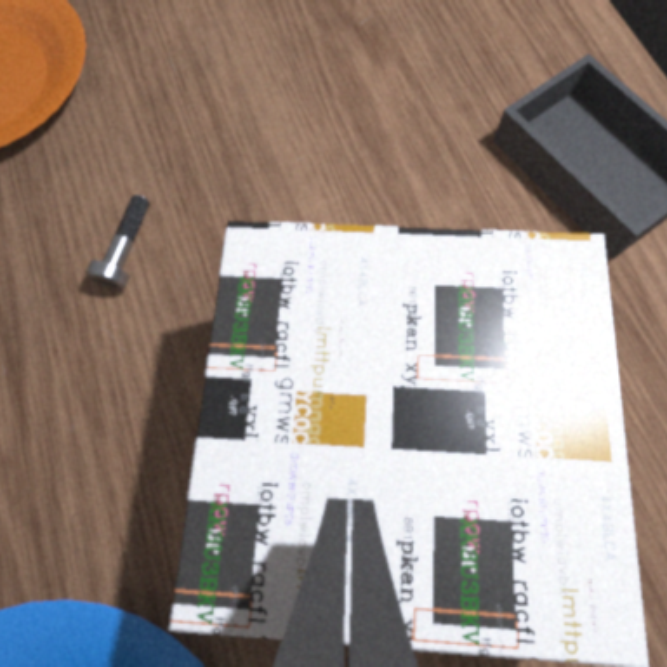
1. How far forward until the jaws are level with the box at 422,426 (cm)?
4.3 cm.
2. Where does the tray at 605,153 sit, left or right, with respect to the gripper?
Right.
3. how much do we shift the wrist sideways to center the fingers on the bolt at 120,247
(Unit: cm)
13.4 cm left.
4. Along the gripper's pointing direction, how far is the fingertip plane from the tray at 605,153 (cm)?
23.8 cm.
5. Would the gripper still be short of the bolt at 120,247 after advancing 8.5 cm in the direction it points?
Yes.
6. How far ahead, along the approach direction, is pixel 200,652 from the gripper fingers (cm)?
5.1 cm.
